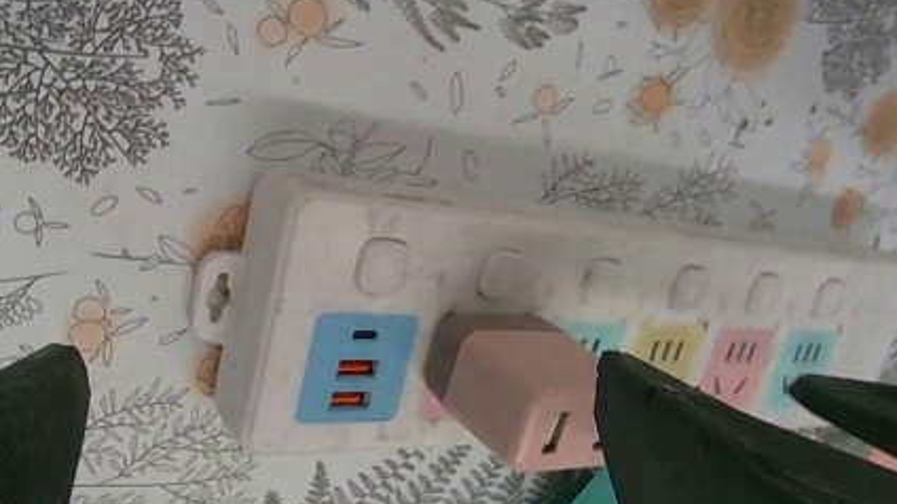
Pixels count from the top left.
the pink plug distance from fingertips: 0.08 meters
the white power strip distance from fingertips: 0.22 meters
